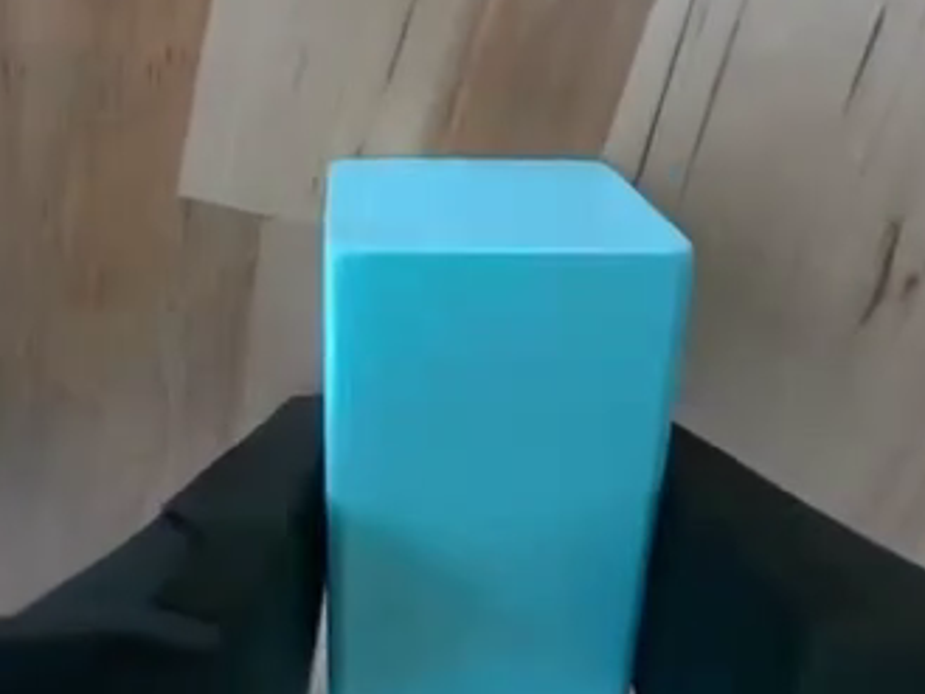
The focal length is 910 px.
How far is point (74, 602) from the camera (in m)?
0.060
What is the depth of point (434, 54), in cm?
9.5
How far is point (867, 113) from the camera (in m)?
0.099
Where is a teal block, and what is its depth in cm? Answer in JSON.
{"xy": [504, 262], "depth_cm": 7.4}
